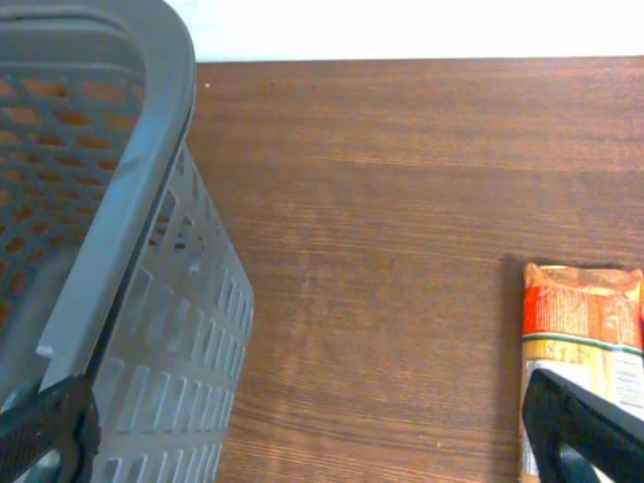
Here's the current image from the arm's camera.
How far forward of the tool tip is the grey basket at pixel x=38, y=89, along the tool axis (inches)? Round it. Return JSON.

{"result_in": 7}

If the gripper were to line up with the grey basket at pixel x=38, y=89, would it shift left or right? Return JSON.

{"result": "left"}

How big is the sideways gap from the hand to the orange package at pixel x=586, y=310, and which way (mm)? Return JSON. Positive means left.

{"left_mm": -214}

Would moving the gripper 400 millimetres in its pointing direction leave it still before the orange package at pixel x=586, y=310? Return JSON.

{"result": false}

